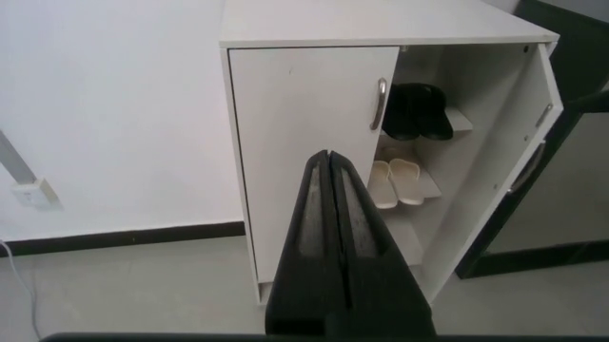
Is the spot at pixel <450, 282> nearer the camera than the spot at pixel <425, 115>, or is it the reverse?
That would be the spot at pixel <425, 115>.
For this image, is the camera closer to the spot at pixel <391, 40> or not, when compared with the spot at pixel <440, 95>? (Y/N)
Y.
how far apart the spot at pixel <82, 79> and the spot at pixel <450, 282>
Looks like 116.3cm.
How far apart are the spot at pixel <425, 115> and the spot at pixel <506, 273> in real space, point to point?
The distance is about 73.4cm.
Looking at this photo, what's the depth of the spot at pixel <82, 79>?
The spot at pixel <82, 79> sits about 67.5cm away.
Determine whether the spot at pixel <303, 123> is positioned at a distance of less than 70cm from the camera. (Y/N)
Y.
